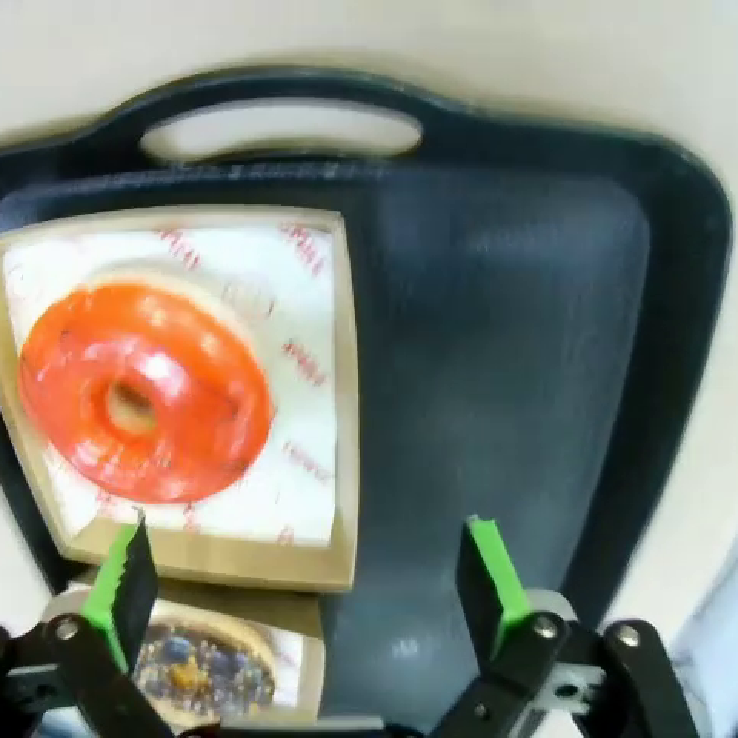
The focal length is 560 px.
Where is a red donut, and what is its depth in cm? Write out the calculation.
Location: (143, 391)
Edge pixels: (40, 319), (249, 468)
Apparent span = √((249 − 40)² + (468 − 319)²) = 257 px
Physical span ≈ 8.9 cm
Depth = focal length × physical span / apparent span = 560 × 8.9 / 257 = 19.4 cm
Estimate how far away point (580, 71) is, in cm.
14.2
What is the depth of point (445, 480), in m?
0.222
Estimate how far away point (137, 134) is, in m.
0.152
